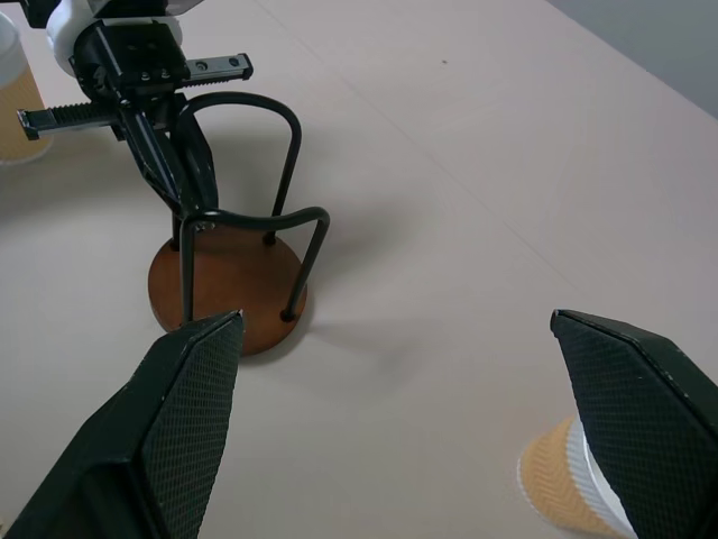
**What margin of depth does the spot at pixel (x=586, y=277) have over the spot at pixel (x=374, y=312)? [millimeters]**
61 millimetres

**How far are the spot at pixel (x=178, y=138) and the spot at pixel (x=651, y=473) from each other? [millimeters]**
228 millimetres

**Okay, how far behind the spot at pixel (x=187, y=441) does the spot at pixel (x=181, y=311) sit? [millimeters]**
212 millimetres

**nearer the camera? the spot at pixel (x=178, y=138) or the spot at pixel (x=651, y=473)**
the spot at pixel (x=651, y=473)

